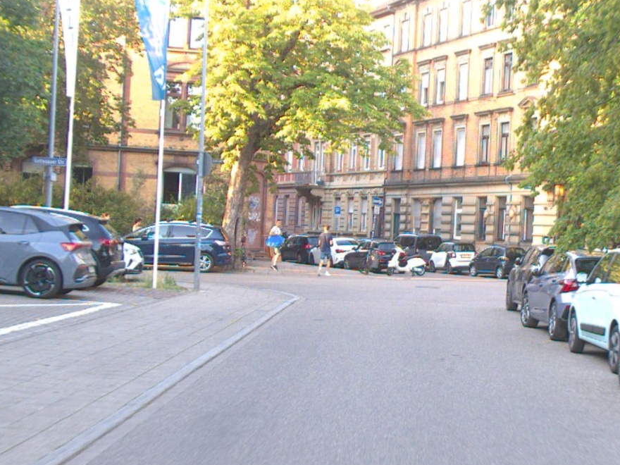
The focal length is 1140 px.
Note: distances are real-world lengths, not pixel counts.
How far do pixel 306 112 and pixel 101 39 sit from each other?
916 cm

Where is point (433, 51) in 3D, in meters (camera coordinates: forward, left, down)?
(65.95, -7.18, -10.09)

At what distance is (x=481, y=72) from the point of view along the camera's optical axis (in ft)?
199

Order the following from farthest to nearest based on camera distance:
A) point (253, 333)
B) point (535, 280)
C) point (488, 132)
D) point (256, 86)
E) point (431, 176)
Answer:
point (431, 176) → point (488, 132) → point (256, 86) → point (535, 280) → point (253, 333)

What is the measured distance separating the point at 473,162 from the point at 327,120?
70.7ft

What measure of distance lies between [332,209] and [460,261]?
965 inches

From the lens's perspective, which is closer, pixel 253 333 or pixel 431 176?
pixel 253 333

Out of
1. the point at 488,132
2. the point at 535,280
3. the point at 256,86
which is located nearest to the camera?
the point at 535,280

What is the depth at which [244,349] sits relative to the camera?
52.0ft

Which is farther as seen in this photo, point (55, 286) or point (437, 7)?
point (437, 7)

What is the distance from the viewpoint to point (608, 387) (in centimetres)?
1247

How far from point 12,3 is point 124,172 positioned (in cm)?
2257

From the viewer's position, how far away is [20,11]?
2911 cm

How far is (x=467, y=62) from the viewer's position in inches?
2445

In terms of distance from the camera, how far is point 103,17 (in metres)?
41.3

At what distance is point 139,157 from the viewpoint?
52277mm

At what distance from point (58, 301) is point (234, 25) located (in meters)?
19.5

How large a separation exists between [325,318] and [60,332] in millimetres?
6400

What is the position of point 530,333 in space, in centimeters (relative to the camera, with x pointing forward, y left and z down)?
(1944, -382, 167)

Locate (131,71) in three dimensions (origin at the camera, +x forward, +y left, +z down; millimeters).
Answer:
(44044, 6717, -5822)

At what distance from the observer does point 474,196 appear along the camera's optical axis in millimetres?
60888

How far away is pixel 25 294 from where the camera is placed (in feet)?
74.0

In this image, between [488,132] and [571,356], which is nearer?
[571,356]
